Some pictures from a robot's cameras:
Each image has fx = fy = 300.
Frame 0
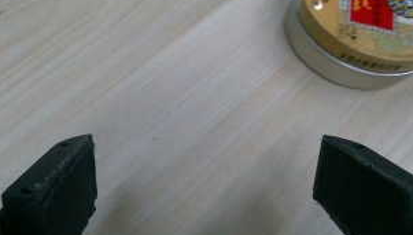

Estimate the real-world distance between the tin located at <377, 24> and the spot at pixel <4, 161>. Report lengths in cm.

16.6 cm

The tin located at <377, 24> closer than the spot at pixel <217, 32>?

yep

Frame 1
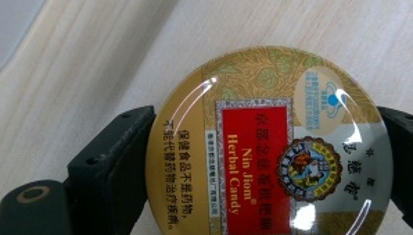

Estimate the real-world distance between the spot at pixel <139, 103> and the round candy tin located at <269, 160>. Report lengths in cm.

5.5 cm

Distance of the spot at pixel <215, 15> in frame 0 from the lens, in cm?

15.8 cm

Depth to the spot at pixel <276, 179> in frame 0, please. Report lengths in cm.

12.6 cm

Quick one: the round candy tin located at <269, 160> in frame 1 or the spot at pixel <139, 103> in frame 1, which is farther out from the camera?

the spot at pixel <139, 103> in frame 1

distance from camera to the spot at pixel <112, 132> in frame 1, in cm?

8.1 cm

